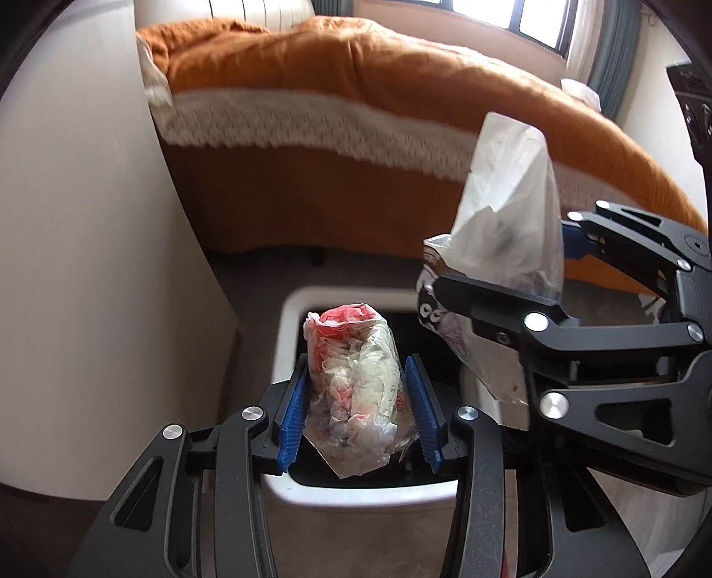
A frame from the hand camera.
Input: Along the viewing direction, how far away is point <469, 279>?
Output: 0.097m
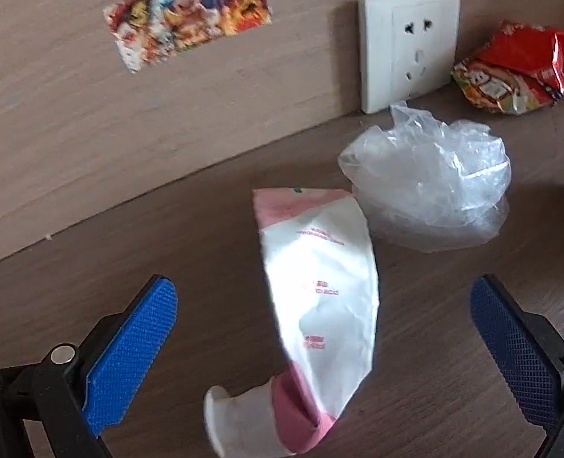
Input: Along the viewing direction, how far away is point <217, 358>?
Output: 0.151m
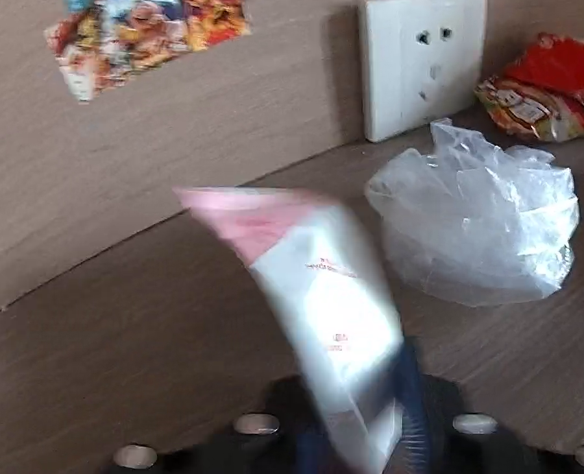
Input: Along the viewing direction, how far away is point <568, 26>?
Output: 0.229m
